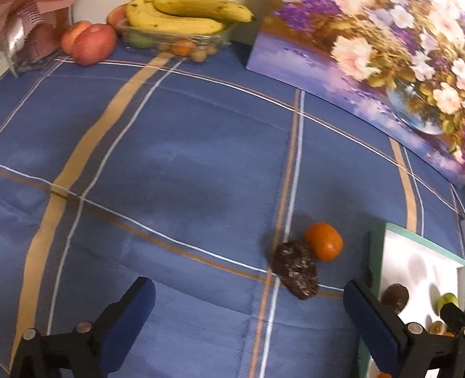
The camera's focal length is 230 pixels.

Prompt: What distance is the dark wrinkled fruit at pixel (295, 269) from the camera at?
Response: ~175 mm

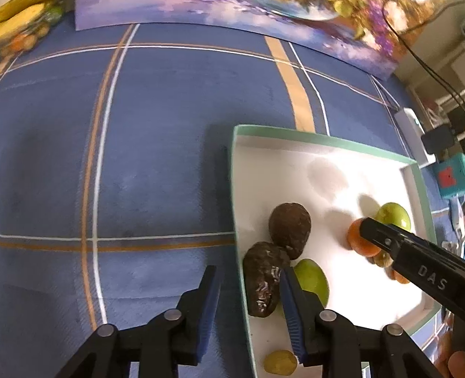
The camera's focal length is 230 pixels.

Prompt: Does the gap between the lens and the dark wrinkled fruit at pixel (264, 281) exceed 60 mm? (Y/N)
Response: Y

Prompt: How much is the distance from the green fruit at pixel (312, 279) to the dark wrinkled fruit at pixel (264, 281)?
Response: ~38 mm

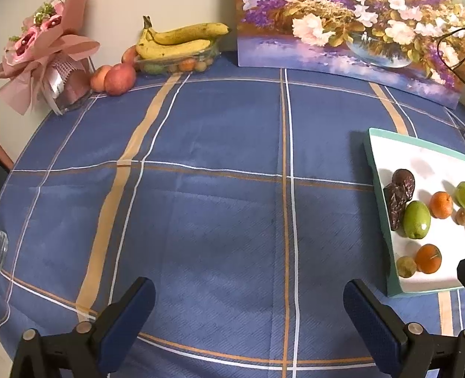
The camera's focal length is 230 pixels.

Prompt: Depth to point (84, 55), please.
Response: ~312 mm

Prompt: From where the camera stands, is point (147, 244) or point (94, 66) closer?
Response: point (147, 244)

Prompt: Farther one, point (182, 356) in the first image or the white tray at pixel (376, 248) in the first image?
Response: the white tray at pixel (376, 248) in the first image

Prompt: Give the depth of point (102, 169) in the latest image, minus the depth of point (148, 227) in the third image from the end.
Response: 116 mm

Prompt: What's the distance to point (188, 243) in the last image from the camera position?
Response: ~235 mm

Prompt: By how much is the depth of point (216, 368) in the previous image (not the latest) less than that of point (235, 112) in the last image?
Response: 211 mm

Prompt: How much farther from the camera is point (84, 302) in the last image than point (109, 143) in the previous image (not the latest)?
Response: 27 mm

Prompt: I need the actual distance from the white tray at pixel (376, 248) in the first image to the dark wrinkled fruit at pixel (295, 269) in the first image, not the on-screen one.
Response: ~116 mm

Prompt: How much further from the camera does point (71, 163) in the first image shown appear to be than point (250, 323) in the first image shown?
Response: ~30 mm

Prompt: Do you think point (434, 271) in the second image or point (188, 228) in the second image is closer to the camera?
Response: point (434, 271) in the second image

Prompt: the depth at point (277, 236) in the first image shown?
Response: ~212 mm

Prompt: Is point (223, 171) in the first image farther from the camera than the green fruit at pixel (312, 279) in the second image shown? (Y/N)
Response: Y

